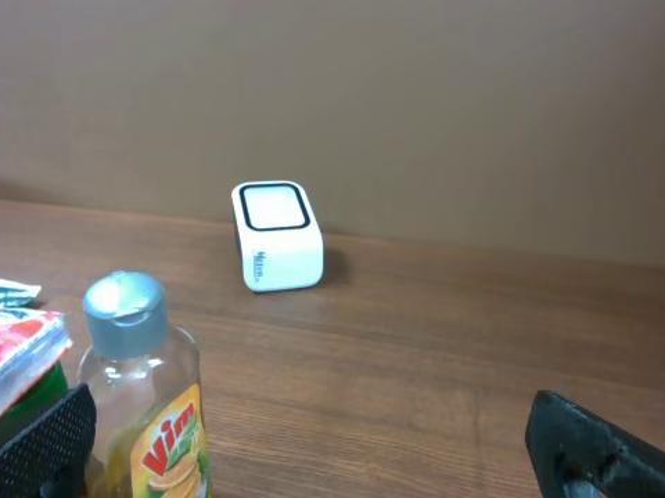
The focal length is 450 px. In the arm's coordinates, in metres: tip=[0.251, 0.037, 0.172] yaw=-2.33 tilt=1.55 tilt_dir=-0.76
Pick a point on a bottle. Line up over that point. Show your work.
Bottle: pixel (139, 367)
Where the gripper would land: below the picture
Error right in the picture ≈ -0.069 m
Error up in the picture ≈ 0.075 m
Picture right, in the arm's axes = (cos(yaw), sin(yaw)) = (cos(-2.33), sin(-2.33)) = (-0.688, -0.725)
Picture up, in the arm's axes = (-sin(yaw), cos(yaw)) = (0.725, -0.688)
Move = error right × picture right + error up × picture up = -0.069 × (-0.688, -0.725) + 0.075 × (0.725, -0.688) = (0.102, -0.002) m
Target = tip + move = (0.251, 0.037) + (0.102, -0.002) = (0.353, 0.035) m
Distance to move = √(0.102² + (-0.002)²) = 0.102 m
Already lined up (within 0.02 m)? 0.102 ≥ 0.02, so no
